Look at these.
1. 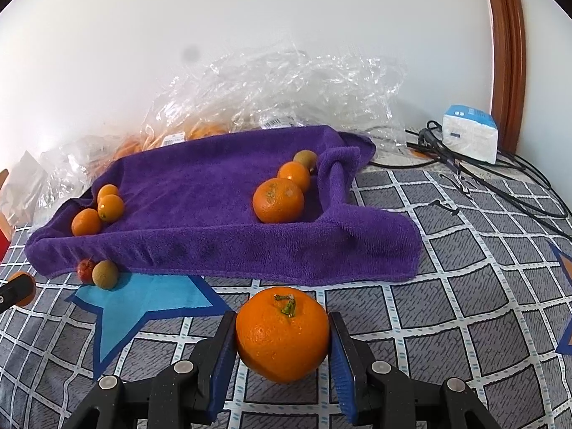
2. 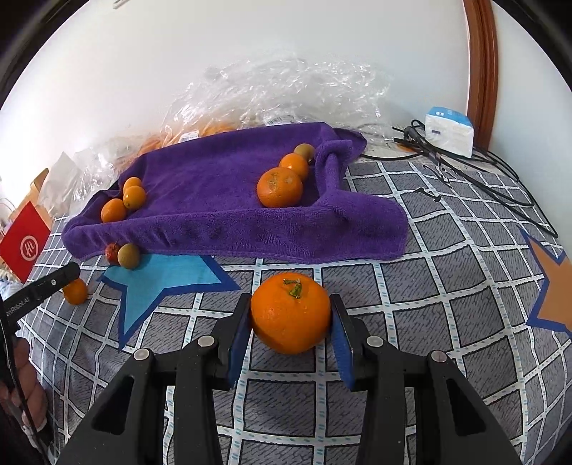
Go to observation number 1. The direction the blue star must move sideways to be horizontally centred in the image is right.
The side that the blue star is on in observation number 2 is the left.
